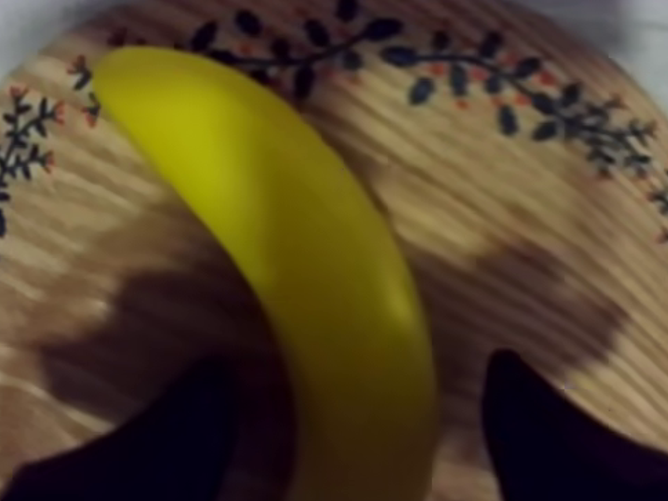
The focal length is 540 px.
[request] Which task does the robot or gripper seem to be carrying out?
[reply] It seems to be picking up or putting down a banana.
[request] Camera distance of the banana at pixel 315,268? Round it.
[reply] 4 in
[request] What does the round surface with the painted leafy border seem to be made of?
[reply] It seems to be made of wood, with visible grain.
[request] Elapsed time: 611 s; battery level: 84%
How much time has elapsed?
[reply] 611 s
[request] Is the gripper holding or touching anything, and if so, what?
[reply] The gripper doesn't clearly appear to be holding anything, though its dark fingers are on either side of a yellow, banana-shaped object.
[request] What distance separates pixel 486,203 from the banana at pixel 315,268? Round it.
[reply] 2 in
